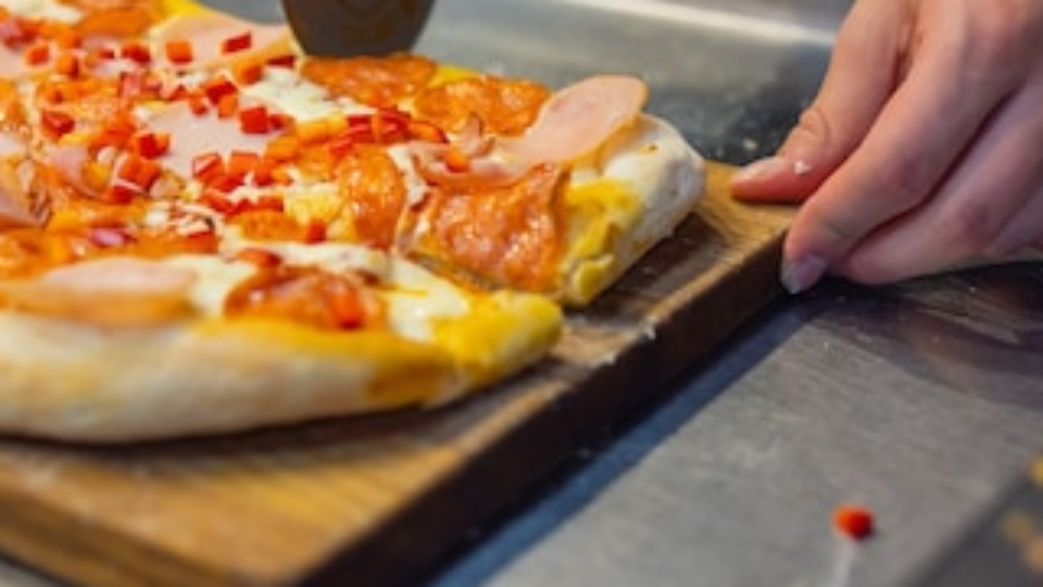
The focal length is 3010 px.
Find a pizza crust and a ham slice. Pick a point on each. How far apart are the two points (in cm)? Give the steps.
Pizza crust: at (50, 314), depth: about 85.6 cm
Ham slice: at (109, 291), depth: about 85.6 cm
Offset across the image: about 1.8 cm
Depth offset = 85.6 - 85.6 = 0.0 cm
Distance = sqrt(offset across the image^2 + depth offset^2) = sqrt(1.8^2 + 0.0^2) = 1.8 cm
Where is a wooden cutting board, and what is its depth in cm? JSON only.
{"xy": [83, 503], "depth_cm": 81.6}
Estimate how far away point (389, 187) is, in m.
0.967
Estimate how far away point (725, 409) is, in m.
0.915
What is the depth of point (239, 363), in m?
0.845
